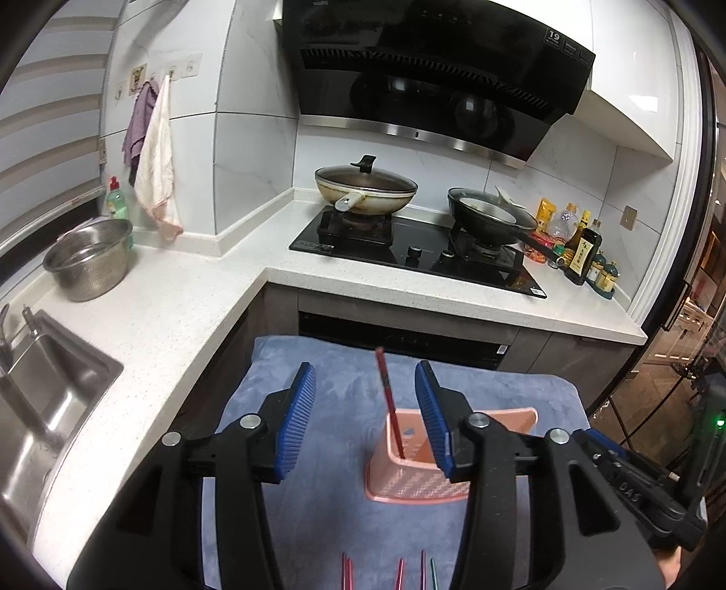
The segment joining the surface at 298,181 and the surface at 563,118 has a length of 47.1 inches.
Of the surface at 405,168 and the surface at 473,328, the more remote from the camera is the surface at 405,168.
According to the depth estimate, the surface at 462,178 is 39.7 inches from the camera.
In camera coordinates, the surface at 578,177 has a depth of 35.5 inches.
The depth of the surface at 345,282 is 24.8 inches.
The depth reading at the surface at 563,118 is 30.6 inches.
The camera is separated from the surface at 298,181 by 42.8 inches.
